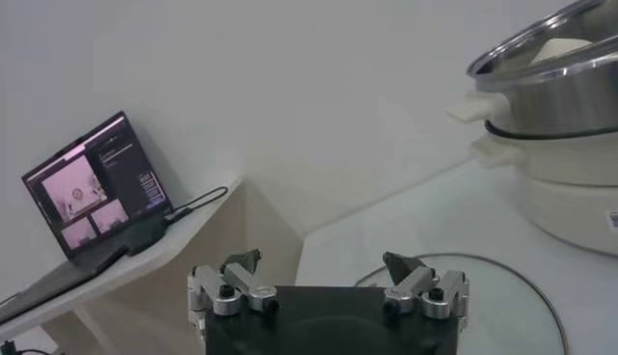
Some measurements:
- d(the spot at [338, 83], the spot at [310, 170]) (m): 0.201
- the spot at [62, 189] camera depth (m): 0.795
- the spot at [310, 170] distance from viewpoint (m): 0.734
- depth to the spot at [184, 263] (m): 0.857
- est. distance the spot at [447, 42] to the spot at [442, 34] (m): 0.019
- sensor-to-spot at [442, 34] distance (m): 0.612
- the spot at [92, 254] depth (from camera) (m): 0.703
- the spot at [447, 42] z-depth (m): 0.615
